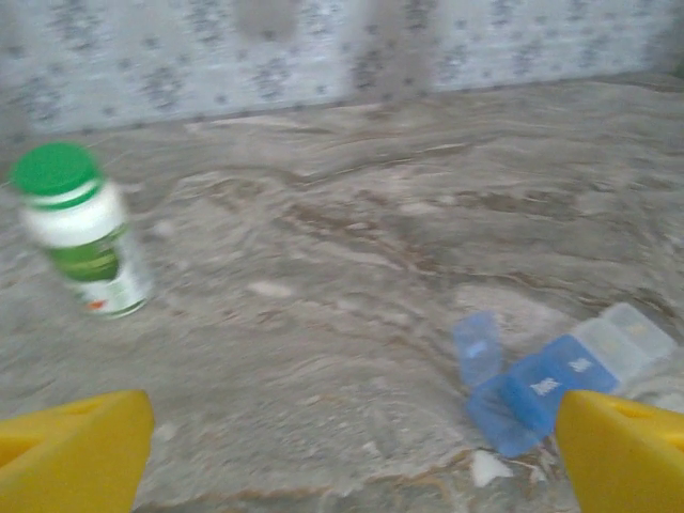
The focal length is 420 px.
* **the green cap left-right relation to gripper:** Left
* **the white bottle left/right from fingers:** 15 cm left
* **the green cap forward separation from the fingertips along the gripper's pointing direction:** 15 cm
* **the white bottle offset from the jaw tips along pointing direction:** 14 cm
